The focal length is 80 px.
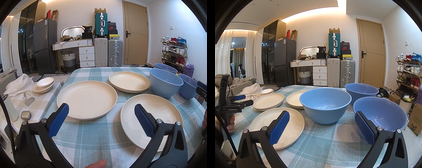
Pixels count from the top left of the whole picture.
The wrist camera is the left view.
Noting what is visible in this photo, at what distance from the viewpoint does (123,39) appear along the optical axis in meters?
2.48

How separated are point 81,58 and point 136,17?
8.714ft

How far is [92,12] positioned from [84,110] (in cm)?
286.9

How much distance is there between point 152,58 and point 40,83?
342.8 centimetres

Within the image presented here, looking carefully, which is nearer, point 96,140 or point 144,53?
point 96,140

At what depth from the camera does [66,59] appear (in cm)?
192.0

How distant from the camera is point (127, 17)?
211.8 centimetres

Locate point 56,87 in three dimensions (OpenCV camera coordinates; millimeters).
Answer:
(-377, 54, 592)

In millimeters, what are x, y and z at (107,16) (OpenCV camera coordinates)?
(221, -2215, 2047)

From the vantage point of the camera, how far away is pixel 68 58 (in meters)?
1.93

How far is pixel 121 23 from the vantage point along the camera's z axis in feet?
7.23

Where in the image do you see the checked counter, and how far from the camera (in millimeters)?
(93, 139), 164 millimeters

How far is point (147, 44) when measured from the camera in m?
2.58

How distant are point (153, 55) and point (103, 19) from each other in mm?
2259

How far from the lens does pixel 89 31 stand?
1.80m

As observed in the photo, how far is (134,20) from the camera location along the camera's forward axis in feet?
7.14

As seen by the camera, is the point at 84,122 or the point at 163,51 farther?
the point at 163,51

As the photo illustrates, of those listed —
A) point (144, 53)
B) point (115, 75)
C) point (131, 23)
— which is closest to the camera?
point (115, 75)
